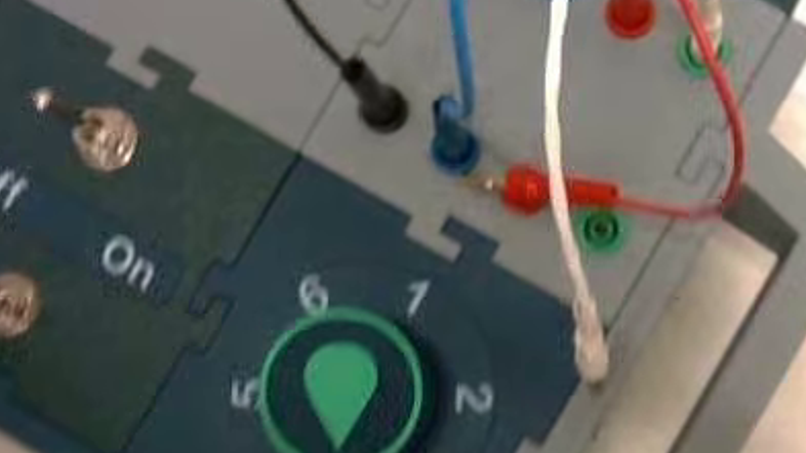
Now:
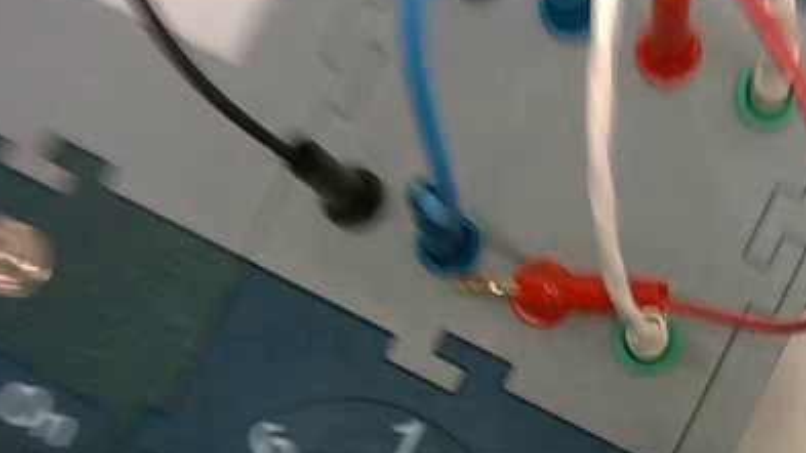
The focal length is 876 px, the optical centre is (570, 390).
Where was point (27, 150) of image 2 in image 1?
[126, 56]
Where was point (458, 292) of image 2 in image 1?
[461, 185]
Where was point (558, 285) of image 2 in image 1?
[537, 186]
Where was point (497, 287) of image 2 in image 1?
[491, 184]
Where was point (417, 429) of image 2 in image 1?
[423, 288]
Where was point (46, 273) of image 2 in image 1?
[138, 153]
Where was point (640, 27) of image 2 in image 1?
out of view
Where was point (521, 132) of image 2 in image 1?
[515, 67]
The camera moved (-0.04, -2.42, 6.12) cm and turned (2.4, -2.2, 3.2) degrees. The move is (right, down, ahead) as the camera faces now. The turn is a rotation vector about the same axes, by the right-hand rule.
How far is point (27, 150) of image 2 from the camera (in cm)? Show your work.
In image 1: (126, 56)
Lens distortion: small
Without the rotation = (126, 56) rotated by (-2.4, 2.2, -3.2) degrees = (157, 127)
Parallax in x = 157 - 27 = 130 px
Pixels from centre = 157 - 570 = -413 px
Depth = (focal length · move right - pixels from centre · move ahead) / parallax = (876 · (-0.04) - (-413) · 6.12) / 130 = (-35.04 - (-2527.56)) / 130 = 2492.52 / 130 = 19.2 cm
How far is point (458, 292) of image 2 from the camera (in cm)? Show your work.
In image 1: (461, 185)
Lens distortion: small
Without the rotation = (461, 185) rotated by (-2.4, 2.2, -3.2) degrees = (486, 229)
Parallax in y = 229 - 292 = -63 px
Pixels from centre = 229 - 390 = -161 px
Depth = (focal length · move down - pixels from centre · move ahead) / parallax = (876 · (-2.42) - (-161) · 6.12) / (-63) = (-2119.92 - (-985.32)) / (-63) = -1134.6 / (-63) = 18.0 cm
